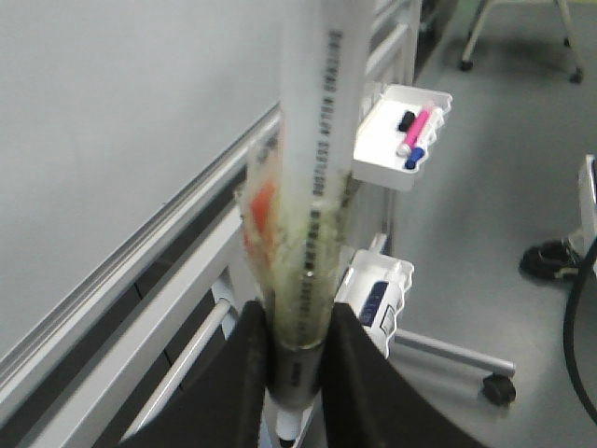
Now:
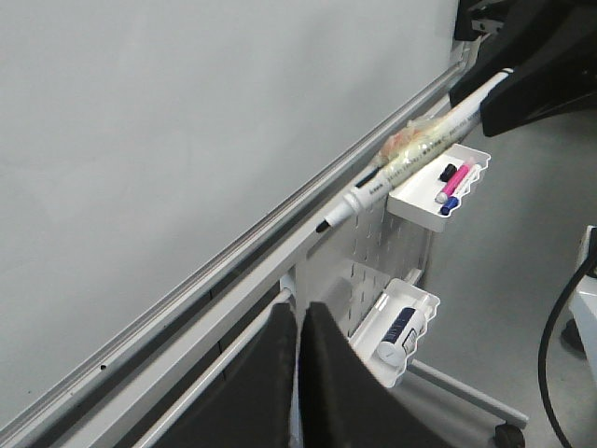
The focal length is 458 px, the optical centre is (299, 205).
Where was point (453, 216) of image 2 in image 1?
[421, 169]
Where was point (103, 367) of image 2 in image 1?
out of view
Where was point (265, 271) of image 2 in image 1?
[183, 286]
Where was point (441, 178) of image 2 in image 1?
[400, 129]
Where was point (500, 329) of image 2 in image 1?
[472, 279]
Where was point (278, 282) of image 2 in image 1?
[210, 290]
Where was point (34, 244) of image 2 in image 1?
out of view
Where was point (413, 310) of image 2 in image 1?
[386, 283]
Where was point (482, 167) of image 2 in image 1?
[444, 110]
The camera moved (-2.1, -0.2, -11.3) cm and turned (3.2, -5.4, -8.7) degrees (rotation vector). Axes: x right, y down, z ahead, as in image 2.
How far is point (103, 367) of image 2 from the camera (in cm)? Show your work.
Same point in image 1: out of view, so can't triangulate
Depth by eye ~ 27.2 cm
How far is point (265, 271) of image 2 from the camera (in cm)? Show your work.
Same point in image 1: (183, 286)
Lens distortion: small
Without the rotation = (183, 286) rotated by (-3.2, 5.4, 8.7) degrees = (214, 296)
Disparity in x = 214 - 265 = -51 px
Pixels from centre = 214 - 299 = -85 px
Depth = (focal length * move right - pixels from centre * move ahead) / disparity = (458 * (-2.1) - (-85) * (-11.3)) / (-51) = (-961.8 - 960.5) / (-51) = -1922.3 / (-51) = 37.7 cm
